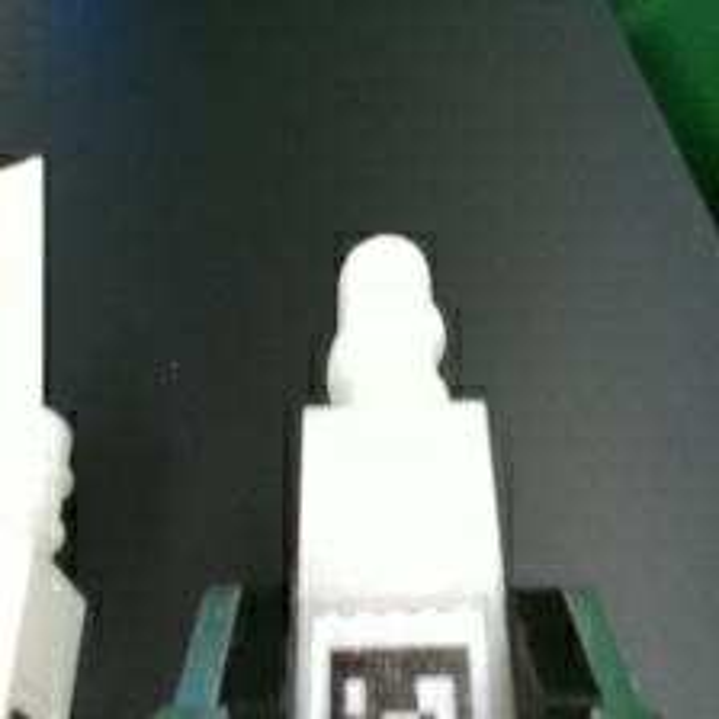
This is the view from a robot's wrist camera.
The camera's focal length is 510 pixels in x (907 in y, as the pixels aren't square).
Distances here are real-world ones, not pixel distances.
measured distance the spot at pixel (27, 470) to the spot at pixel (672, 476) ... 0.192m
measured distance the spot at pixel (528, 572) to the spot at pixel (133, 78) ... 0.189m
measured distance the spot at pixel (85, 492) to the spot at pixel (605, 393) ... 0.170m
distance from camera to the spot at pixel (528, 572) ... 0.153m
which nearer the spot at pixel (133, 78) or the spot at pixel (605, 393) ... the spot at pixel (605, 393)
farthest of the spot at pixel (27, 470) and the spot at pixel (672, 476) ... the spot at pixel (672, 476)
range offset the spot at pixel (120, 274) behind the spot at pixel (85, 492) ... 0.024m
